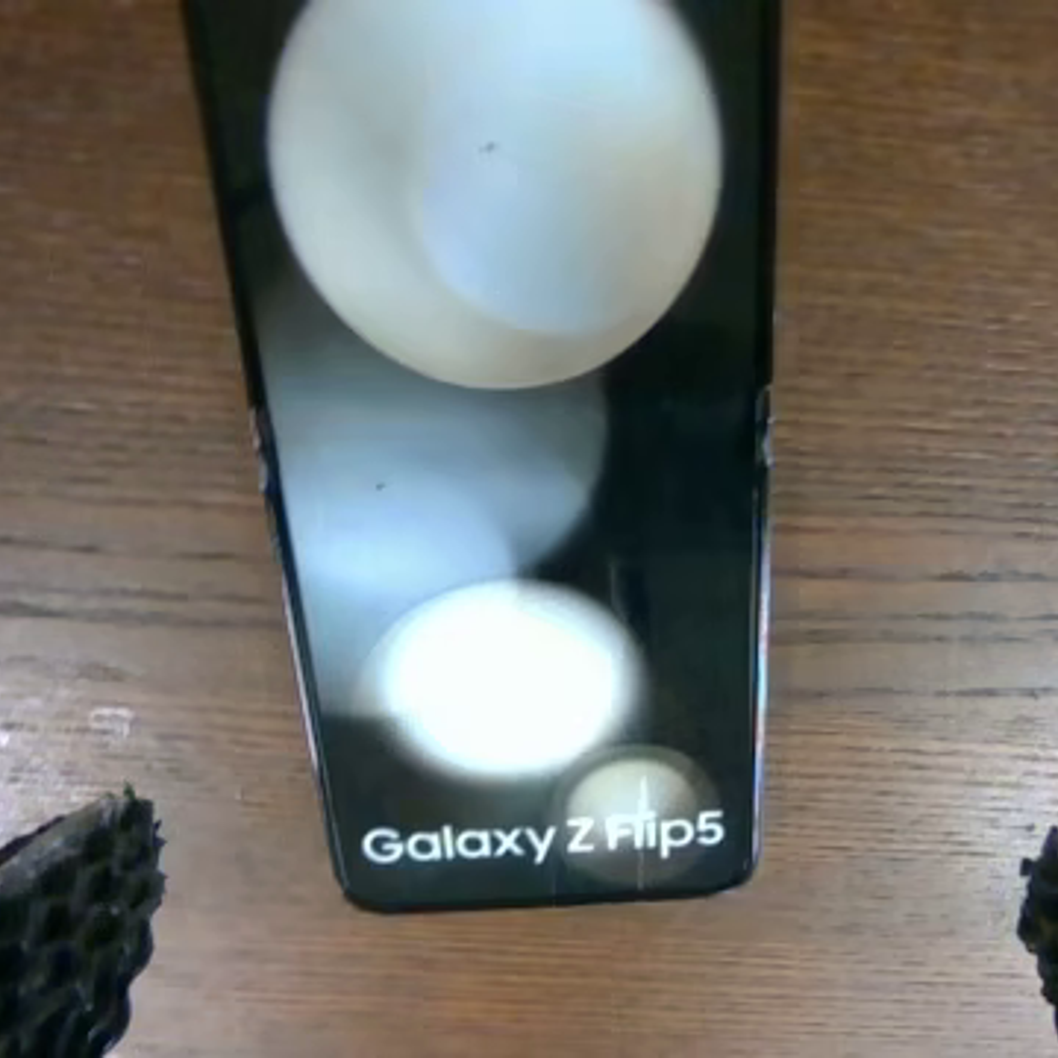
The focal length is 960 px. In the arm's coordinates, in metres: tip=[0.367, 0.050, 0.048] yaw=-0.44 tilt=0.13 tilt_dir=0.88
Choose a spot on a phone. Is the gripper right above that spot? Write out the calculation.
Phone: at (498, 157)
Spot straight below the gripper: (597, 647)
Gap right in the picture ≈ -0.012 m
Gap up in the picture ≈ 0.068 m
Picture right, in the arm's axes = (cos(yaw), sin(yaw)) = (cos(-0.44), sin(-0.44)) = (0.905, -0.426)
Picture up, in the arm's axes = (-sin(yaw), cos(yaw)) = (0.426, 0.905)
Move = gap right * picture right + gap up * picture up = -0.012 * (0.905, -0.426) + 0.068 * (0.426, 0.905) = (0.018, 0.067) m
Target = tip + move = (0.367, 0.050) + (0.018, 0.067) = (0.385, 0.117) m
Distance to move = sqrt(0.018^2 + 0.067^2) = 0.069 m
Lined up (within 0.02 m)? 0.069 >= 0.02, so no
